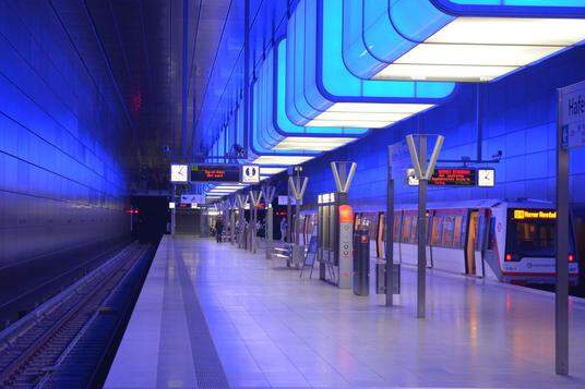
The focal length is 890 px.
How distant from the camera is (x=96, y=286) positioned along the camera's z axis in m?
30.0

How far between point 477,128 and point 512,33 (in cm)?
1868

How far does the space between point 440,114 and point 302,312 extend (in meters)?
23.4

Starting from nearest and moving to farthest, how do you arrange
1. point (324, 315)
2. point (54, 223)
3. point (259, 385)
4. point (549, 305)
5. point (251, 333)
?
point (259, 385) → point (251, 333) → point (324, 315) → point (549, 305) → point (54, 223)

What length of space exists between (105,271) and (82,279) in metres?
8.04

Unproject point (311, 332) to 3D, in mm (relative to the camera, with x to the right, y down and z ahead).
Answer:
(260, 1887, 12139)

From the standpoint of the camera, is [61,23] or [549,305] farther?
[61,23]

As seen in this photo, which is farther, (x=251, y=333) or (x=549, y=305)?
(x=549, y=305)

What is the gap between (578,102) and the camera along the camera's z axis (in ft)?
30.3

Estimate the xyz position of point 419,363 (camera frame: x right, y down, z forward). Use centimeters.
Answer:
(137, 183, 965)

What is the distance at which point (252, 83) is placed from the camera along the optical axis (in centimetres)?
4033

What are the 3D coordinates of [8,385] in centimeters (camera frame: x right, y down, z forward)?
(-367, 246, 1146)

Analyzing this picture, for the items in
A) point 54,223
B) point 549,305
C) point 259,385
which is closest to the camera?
point 259,385

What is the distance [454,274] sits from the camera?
2796 centimetres

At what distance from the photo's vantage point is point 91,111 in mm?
36247

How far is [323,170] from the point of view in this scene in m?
55.3

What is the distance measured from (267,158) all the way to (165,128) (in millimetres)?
19359

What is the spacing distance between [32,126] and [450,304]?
10.4 meters

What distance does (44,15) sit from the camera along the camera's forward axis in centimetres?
2273

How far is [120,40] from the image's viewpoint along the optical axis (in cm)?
3049

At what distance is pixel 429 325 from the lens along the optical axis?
13266 mm

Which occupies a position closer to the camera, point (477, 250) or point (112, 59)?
point (477, 250)

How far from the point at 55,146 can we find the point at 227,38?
7651 millimetres
